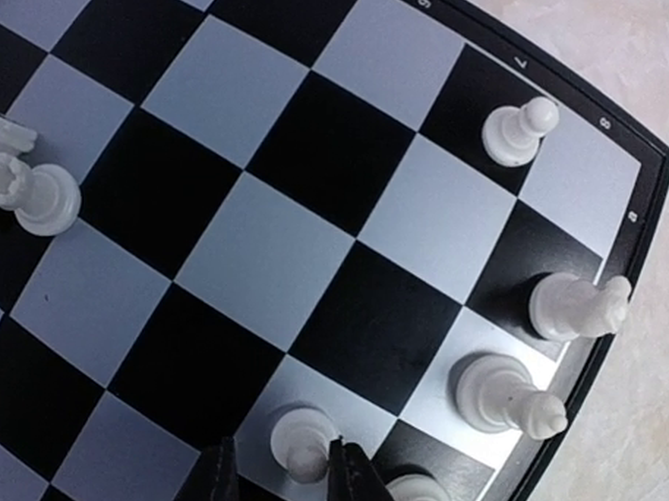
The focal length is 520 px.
How far across, left or right, is the white pawn from the jaws? Answer in cm. -> right by 0.5
